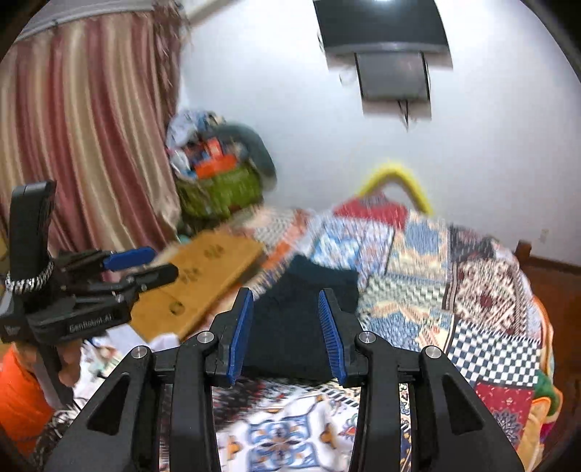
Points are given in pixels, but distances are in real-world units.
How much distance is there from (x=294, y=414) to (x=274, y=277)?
1.324ft

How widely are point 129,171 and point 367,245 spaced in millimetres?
1564

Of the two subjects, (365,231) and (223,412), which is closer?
(223,412)

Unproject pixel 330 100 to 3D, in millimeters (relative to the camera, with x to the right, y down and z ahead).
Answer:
(285, -869, 1166)

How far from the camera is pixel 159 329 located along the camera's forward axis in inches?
20.71

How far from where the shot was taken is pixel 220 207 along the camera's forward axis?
1483 millimetres

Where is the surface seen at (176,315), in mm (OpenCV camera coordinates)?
(-309, 213, 565)

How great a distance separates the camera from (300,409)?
24.9cm

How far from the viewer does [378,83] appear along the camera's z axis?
0.919m

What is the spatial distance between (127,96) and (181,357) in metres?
1.883

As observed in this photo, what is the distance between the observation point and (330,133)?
1297mm

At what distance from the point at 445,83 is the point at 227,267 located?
1.434 meters

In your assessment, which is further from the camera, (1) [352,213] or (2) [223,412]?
(1) [352,213]

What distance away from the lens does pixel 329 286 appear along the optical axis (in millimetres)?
513

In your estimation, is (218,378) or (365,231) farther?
(365,231)

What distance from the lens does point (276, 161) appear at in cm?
159.9

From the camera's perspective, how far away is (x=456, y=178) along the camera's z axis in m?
1.020
